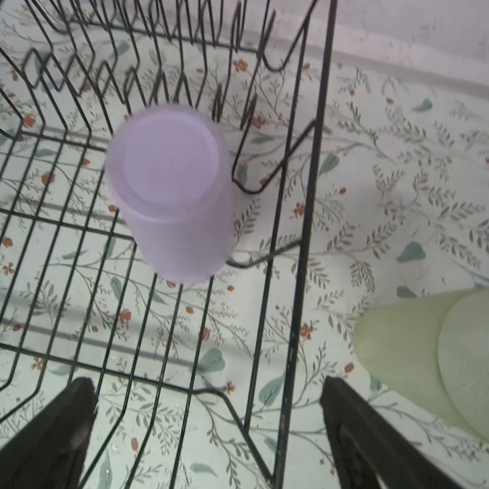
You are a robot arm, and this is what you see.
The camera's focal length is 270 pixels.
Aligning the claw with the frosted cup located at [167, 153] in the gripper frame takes 1.9 cm left and 6.2 cm up.
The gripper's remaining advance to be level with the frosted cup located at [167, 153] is 7.5 cm.
